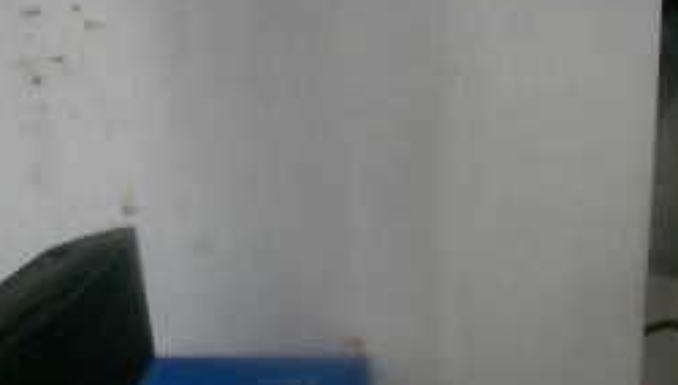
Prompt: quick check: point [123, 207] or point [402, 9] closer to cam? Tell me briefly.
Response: Point [402, 9] is closest.

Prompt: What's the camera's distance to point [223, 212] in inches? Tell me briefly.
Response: Looks like 11.8 in.

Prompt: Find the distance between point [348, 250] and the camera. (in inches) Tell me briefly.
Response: Close to 11.6 in.

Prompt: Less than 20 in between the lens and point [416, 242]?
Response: yep

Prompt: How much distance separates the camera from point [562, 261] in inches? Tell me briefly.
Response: I'd estimate 10.9 in.

